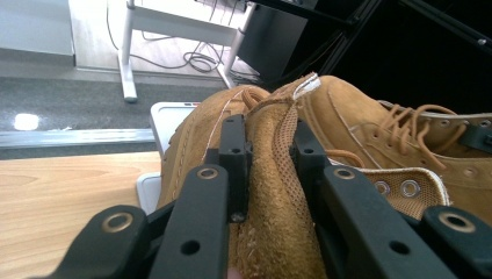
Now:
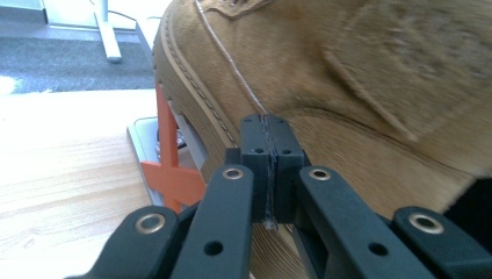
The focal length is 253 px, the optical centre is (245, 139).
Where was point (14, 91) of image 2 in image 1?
[38, 128]
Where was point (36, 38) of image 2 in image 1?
[64, 80]
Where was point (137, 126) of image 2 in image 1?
[145, 184]
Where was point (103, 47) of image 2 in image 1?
[122, 87]
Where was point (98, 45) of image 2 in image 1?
[117, 86]
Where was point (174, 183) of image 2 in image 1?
hidden
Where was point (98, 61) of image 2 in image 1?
[115, 100]
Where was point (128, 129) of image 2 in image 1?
[136, 186]
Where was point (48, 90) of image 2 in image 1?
[68, 127]
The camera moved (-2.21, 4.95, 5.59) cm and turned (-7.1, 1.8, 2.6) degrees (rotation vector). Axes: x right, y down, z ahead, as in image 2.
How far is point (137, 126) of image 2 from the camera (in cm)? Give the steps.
Same point in image 1: (145, 184)
Lens distortion: small
Corrected for the turn = (145, 184) rotated by (7.1, -1.8, -2.6) degrees = (139, 157)
Parallax in y = 157 − 126 = 31 px
Pixels from centre = 157 − 139 = 18 px
Depth = (focal length × move down − pixels from centre × move ahead) ÷ parallax = (253 × 4.95 − 18 × 5.59) ÷ 31 = (1252.35 − 100.62) ÷ 31 = 1151.73 ÷ 31 = 37.2 cm
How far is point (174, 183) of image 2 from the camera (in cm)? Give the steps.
Same point in image 1: hidden, so can't triangulate
Depth by eye ≈ 23.6 cm
